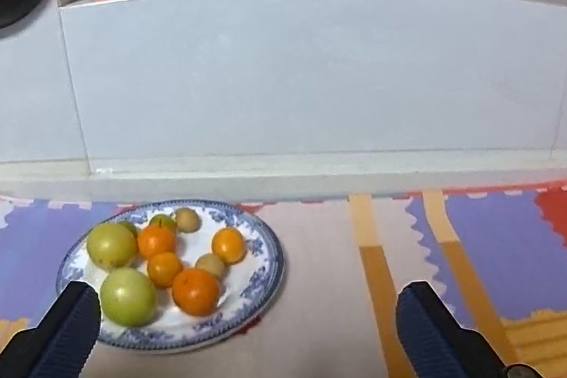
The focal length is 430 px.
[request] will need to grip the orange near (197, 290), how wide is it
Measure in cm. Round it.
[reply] about 4 cm
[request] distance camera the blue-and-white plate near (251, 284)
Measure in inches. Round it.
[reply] about 15 in
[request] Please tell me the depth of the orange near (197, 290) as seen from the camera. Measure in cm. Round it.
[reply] about 34 cm
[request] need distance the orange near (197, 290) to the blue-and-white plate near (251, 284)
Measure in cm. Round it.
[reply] about 6 cm
